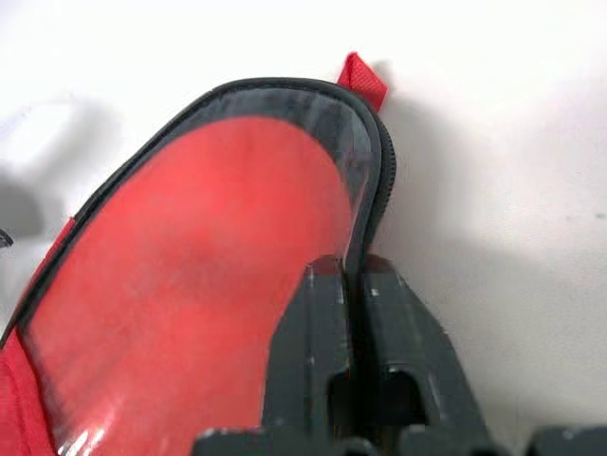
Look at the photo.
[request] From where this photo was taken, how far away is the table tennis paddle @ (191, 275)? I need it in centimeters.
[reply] About 13.3 cm from the camera.
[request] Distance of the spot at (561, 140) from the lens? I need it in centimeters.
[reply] The camera is 11.0 cm from the spot at (561, 140).
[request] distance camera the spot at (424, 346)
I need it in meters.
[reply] Maybe 0.063 m.
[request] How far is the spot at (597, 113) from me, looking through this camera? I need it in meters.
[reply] It's about 0.109 m away.
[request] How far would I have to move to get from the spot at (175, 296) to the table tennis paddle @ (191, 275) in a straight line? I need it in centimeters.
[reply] I'd say 0.9 cm.
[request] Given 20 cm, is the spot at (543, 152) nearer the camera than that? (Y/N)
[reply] Y.
